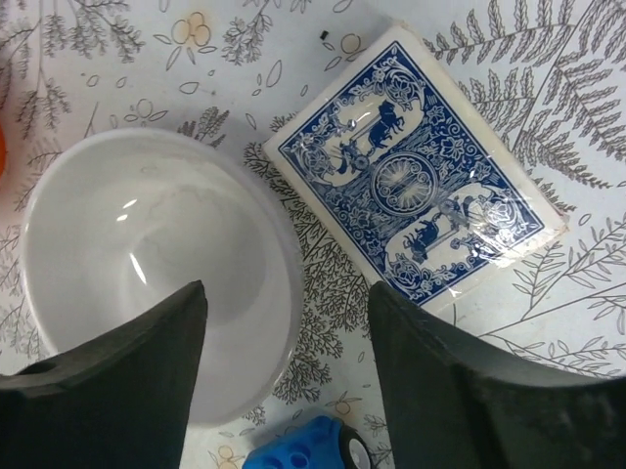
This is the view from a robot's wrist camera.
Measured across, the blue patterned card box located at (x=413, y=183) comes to 0.09 m.
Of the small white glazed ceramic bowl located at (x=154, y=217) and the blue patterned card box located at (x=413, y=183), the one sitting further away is the small white glazed ceramic bowl.
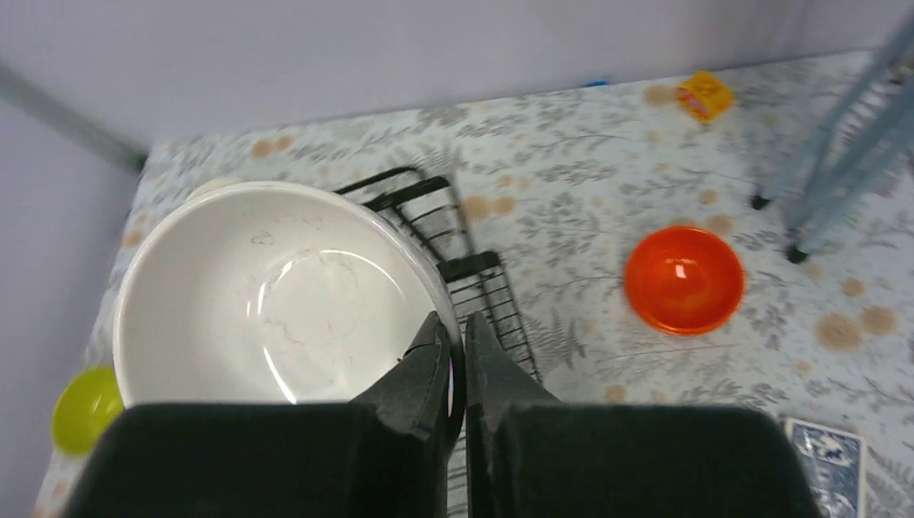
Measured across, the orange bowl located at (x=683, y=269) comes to 0.11 m.
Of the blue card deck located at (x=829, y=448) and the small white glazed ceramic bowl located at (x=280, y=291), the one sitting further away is the blue card deck.
